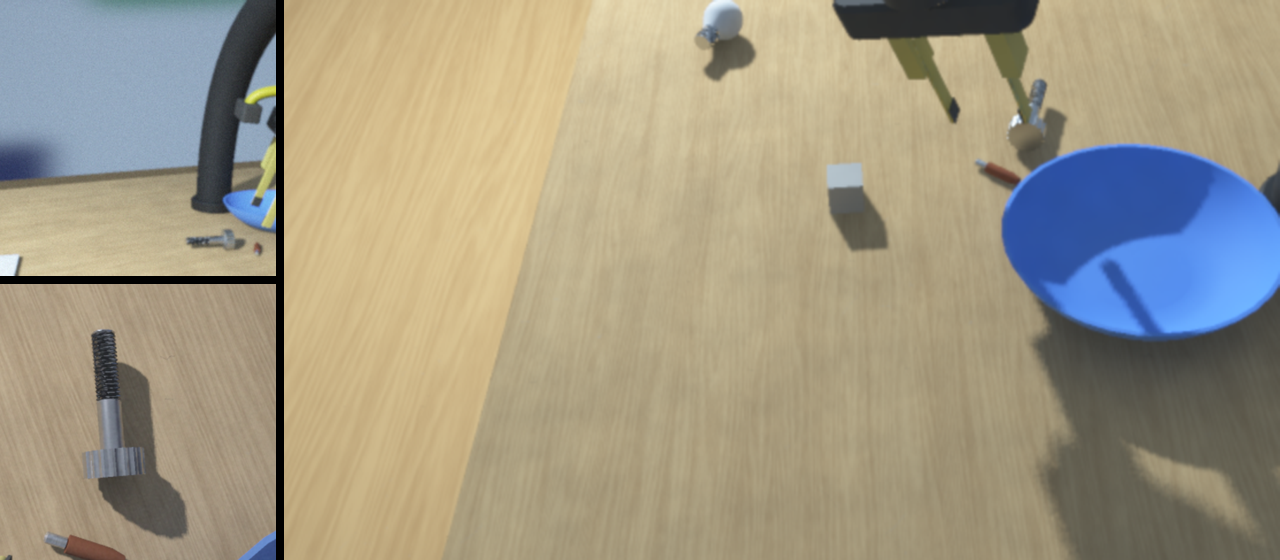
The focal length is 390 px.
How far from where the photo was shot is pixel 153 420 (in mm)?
204

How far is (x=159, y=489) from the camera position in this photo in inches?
7.82

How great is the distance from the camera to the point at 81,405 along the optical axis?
0.636 ft

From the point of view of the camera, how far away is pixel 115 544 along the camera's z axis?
0.188 m

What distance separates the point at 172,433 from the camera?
20.6cm

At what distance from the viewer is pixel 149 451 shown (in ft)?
0.657

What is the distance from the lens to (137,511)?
7.62 inches

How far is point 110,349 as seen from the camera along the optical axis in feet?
0.600
